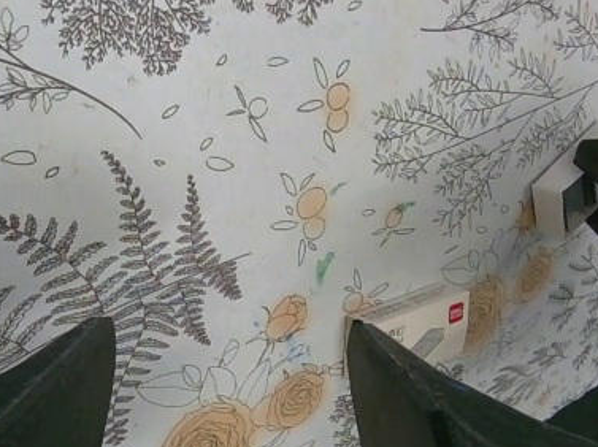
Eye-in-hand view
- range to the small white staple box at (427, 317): 24.9cm
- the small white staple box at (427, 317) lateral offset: Right: 7.7cm
